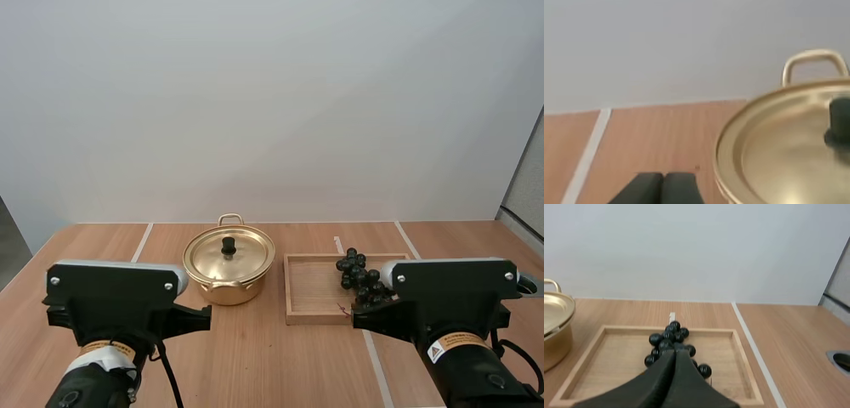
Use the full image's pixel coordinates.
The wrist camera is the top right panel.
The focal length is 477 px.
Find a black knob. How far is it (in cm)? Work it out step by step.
Position in the image: (845, 122)
Opposite edges: (846, 95), (846, 149)
Size in the image = 149 − 95 = 54 px
Physical size ≈ 3.2 cm
Distance from the camera = focal length × physical size / size in the image = 477 × 3.2 / 54 = 28.3 cm
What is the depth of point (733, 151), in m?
0.303
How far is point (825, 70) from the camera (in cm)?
49.6
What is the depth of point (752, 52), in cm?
49.0
